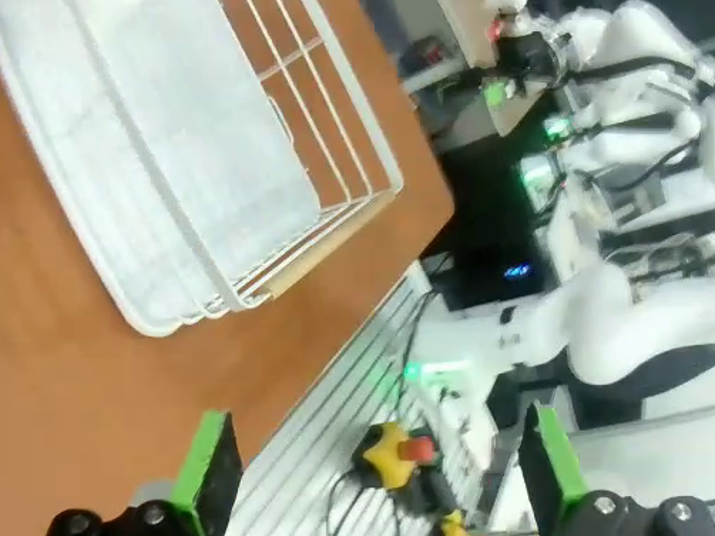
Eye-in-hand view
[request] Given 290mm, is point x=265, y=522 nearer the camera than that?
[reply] No
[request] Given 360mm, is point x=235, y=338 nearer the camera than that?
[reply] No
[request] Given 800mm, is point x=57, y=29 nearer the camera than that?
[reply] Yes
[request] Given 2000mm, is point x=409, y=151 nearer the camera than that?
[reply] Yes
